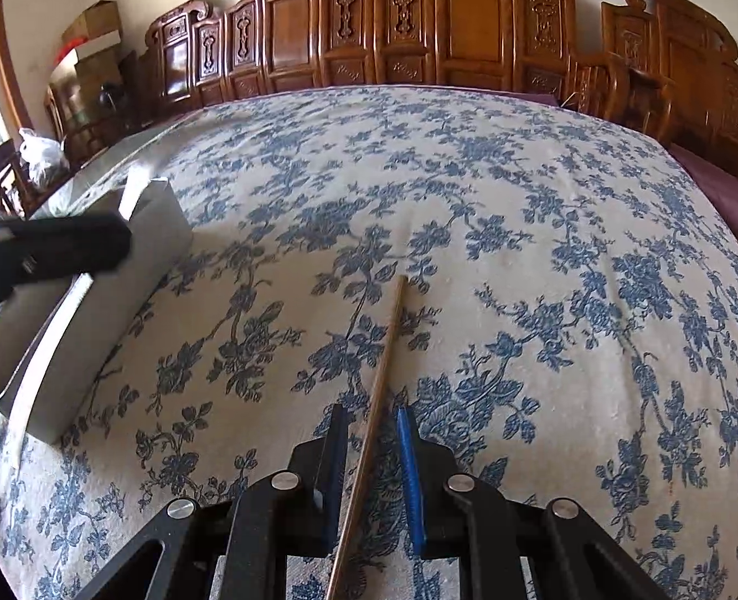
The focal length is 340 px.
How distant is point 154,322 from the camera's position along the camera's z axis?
192 millimetres

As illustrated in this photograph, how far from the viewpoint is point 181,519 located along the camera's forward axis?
5.6cm

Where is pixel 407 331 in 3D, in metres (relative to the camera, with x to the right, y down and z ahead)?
(0.019, 0.015, 0.167)

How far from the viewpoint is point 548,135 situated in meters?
0.354

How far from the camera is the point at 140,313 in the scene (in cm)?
20.1

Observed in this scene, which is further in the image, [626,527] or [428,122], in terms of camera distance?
[428,122]

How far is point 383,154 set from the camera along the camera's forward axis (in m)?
0.313

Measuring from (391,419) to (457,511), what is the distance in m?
0.071

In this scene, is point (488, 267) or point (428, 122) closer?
point (488, 267)

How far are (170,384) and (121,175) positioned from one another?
520 mm

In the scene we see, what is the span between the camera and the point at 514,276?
187 millimetres

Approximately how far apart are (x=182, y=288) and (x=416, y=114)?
366mm

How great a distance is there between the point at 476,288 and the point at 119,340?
231 mm

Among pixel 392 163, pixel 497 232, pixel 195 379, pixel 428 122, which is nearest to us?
pixel 195 379

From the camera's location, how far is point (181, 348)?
0.574ft

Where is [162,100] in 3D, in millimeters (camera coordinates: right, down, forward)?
(-1125, -1135, 1388)

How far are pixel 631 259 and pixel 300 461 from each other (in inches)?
9.67

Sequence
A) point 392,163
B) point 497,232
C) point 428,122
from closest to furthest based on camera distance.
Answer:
point 497,232 < point 392,163 < point 428,122

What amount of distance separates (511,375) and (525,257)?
89mm

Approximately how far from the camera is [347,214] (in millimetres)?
245

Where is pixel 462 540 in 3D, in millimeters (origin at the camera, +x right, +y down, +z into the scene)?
(21, 52, 59)

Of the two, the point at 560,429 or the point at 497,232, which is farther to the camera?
the point at 497,232

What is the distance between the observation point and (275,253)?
22.2 cm
